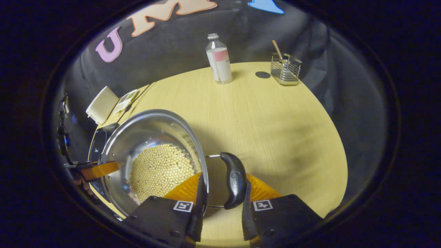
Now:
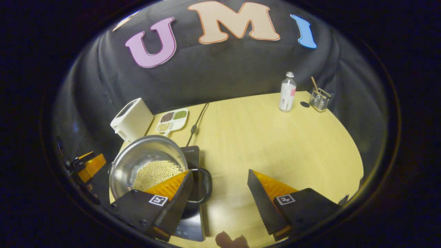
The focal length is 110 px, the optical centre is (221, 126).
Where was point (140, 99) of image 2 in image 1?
[106, 87]
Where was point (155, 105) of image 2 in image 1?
[119, 90]
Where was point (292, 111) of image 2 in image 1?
[234, 82]
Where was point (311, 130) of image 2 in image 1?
[244, 111]
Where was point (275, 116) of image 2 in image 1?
[201, 91]
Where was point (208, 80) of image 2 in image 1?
[150, 61]
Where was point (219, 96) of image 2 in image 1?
[164, 75]
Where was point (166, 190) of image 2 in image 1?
on the gripper
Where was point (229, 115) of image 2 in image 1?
[161, 93]
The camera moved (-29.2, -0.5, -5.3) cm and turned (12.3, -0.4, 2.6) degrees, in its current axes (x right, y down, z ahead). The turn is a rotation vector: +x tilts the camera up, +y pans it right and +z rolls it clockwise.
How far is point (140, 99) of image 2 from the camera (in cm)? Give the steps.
In image 1: (106, 87)
Lens distortion: too large to triangulate
Estimated depth: about 43.5 cm
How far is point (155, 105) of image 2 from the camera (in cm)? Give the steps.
In image 1: (119, 90)
Lens distortion: too large to triangulate
Estimated depth: about 54.3 cm
